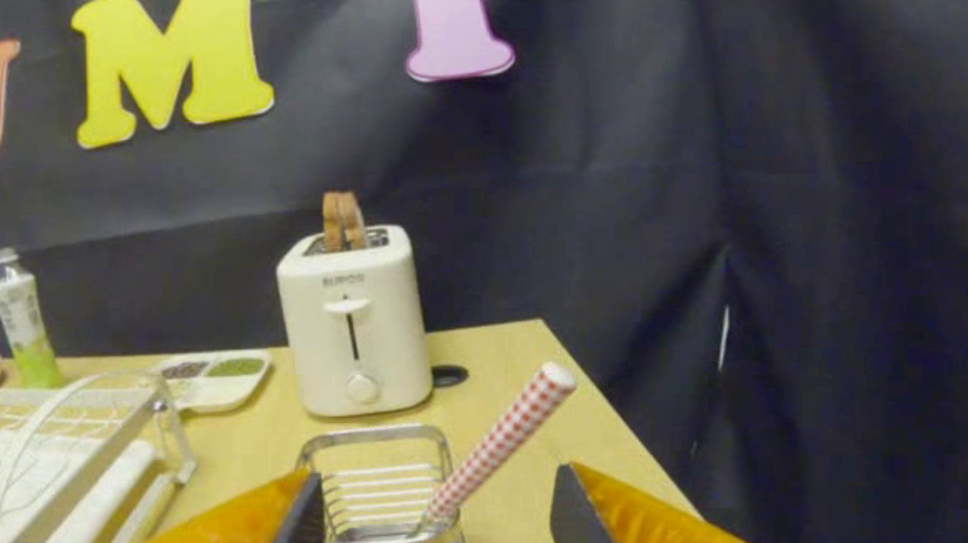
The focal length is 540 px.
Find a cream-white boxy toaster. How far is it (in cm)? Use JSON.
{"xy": [350, 290], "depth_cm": 44.9}
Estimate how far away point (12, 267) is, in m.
0.506
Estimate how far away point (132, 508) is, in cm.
31.8
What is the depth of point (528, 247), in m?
0.819
